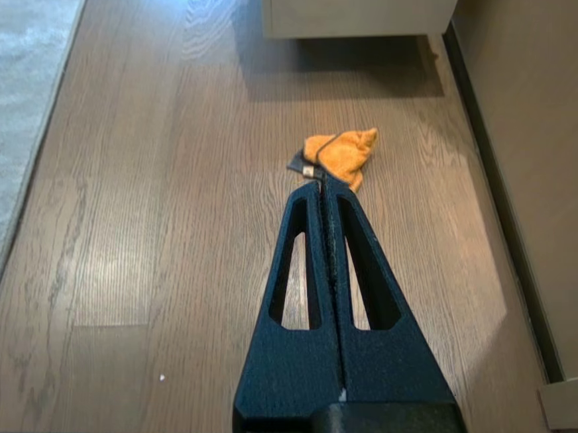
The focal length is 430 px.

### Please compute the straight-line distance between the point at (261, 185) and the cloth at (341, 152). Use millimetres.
Approximately 168 mm

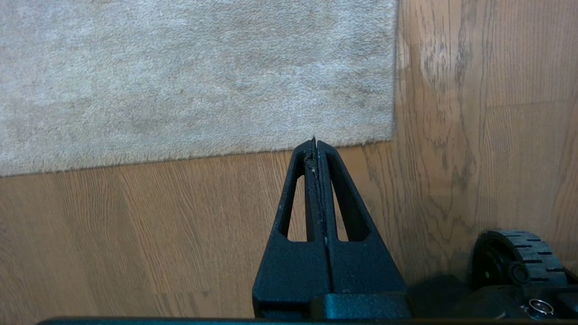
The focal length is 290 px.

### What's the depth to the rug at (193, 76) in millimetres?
Approximately 469 mm

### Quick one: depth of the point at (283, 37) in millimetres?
Approximately 446 mm

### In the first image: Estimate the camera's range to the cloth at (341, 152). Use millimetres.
Approximately 826 mm

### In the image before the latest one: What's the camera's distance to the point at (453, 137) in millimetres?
Approximately 902 mm

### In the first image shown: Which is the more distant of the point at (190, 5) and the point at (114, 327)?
The point at (190, 5)

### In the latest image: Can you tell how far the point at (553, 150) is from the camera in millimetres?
Approximately 485 mm

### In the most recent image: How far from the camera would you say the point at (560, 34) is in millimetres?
Approximately 435 mm

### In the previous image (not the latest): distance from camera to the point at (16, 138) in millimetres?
Approximately 880 mm

